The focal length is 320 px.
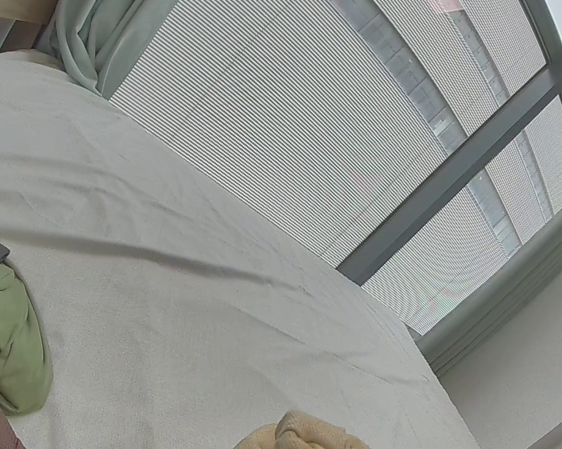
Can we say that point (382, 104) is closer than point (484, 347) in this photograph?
Yes

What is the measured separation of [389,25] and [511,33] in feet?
2.20

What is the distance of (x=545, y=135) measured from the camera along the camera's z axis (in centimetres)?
134.7

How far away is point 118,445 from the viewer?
0.775ft

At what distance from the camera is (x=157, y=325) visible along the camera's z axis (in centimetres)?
40.7

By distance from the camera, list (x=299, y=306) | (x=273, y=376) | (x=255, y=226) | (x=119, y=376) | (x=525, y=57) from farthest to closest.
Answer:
1. (x=525, y=57)
2. (x=255, y=226)
3. (x=299, y=306)
4. (x=273, y=376)
5. (x=119, y=376)

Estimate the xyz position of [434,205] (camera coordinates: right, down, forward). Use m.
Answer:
(0.716, -0.113, 1.388)

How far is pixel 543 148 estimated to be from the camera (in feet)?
4.51

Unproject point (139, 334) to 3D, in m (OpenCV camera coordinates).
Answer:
(-0.183, 0.132, 0.372)

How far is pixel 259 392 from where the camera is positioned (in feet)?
1.40

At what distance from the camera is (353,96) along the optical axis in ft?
4.03

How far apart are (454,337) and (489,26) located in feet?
5.62

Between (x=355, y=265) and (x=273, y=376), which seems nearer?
(x=273, y=376)

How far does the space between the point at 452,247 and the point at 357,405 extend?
49.62 inches

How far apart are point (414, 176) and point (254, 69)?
2.816 ft

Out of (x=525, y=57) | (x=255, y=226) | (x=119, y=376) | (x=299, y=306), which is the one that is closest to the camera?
(x=119, y=376)

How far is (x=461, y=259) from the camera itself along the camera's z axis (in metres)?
1.57

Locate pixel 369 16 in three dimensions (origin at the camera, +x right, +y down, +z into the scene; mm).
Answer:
(303, -809, 1096)

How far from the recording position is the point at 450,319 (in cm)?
164.5

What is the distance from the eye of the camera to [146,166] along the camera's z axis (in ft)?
2.64

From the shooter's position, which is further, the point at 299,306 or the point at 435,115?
the point at 435,115

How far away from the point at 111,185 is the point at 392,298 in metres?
1.45

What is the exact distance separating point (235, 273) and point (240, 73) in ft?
2.56
